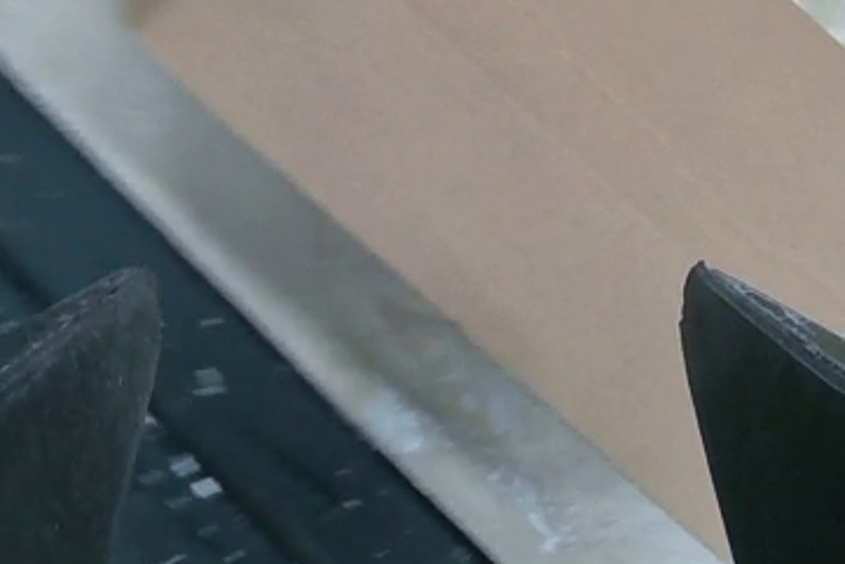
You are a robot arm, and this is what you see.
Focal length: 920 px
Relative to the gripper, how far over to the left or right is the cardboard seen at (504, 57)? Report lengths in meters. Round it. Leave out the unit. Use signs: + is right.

0.02

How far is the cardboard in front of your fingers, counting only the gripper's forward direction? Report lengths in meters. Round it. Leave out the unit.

0.08

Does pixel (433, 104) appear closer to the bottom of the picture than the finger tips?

no

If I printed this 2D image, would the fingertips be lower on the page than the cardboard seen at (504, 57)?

yes

